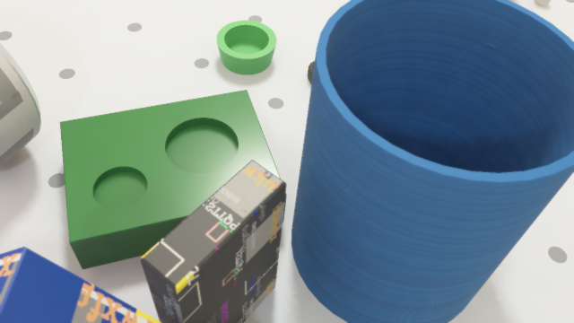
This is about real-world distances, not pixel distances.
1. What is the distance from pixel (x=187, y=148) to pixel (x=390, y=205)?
around 13 centimeters
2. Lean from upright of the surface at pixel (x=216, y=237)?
around 90 degrees
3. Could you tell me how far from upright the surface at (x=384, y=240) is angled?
around 0 degrees
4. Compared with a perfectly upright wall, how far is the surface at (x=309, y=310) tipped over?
around 90 degrees
